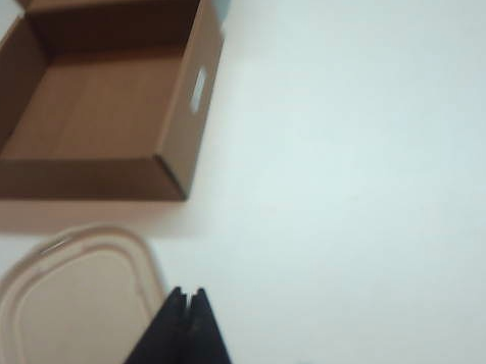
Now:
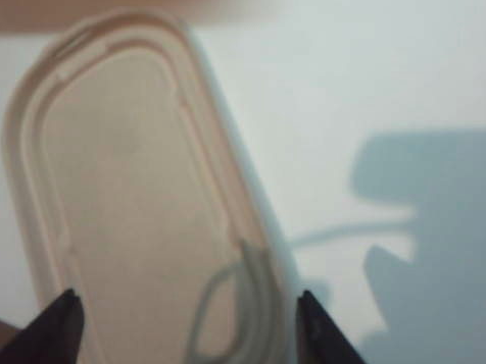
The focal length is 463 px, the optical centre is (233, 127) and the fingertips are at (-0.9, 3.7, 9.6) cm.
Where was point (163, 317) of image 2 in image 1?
out of view
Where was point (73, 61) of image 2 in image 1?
[53, 257]
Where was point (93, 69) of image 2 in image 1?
[69, 264]
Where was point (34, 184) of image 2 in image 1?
[3, 355]
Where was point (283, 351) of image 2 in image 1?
out of view
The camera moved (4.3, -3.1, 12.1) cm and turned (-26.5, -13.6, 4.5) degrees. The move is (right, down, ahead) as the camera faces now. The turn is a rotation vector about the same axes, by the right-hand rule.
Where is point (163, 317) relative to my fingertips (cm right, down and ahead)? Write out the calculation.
In image 1: out of view, so can't triangulate
Estimated depth ≈ 19.7 cm
Right of the camera = (x − centre x) × depth / focal length = (163 − 233) × 19.7 / 463 = -3.0 cm
Down from the camera = (y − centre y) × depth / focal length = (317 − 127) × 19.7 / 463 = 8.1 cm
Offset = (right, down, depth) − fingertips = (-3.0, 8.1, 19.7) − (-0.9, 3.7, 9.6) = (-2.1, 4.4, 10.1) cm
Would the fingertips close on that exact spot? no
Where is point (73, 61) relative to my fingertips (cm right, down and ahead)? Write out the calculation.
In image 1: (53, 257)
Lens distortion: small
Corrected for the turn = (53, 257) rotated by (26.5, 13.6, -4.5) degrees = (177, 45)
Parallax in x = 177 − 73 = 104 px
Pixels from centre = 177 − 233 = -56 px
Depth = (focal length × move right − pixels from centre × move ahead) / parallax = (463 × 4.3 − (-56) × 12.1) / 104 = (1990.9 − (-677.6)) / 104 = 2668.5 / 104 = 25.7 cm
Right of the camera = (x − centre x) × depth / focal length = (73 − 233) × 25.7 / 463 = -8.9 cm
Down from the camera = (y − centre y) × depth / focal length = (61 − 127) × 25.7 / 463 = -3.7 cm
Offset = (right, down, depth) − fingertips = (-8.9, -3.7, 25.7) − (-0.9, 3.7, 9.6) = (-8.0, -7.4, 16.1) cm
Would the fingertips close on that exact spot? no
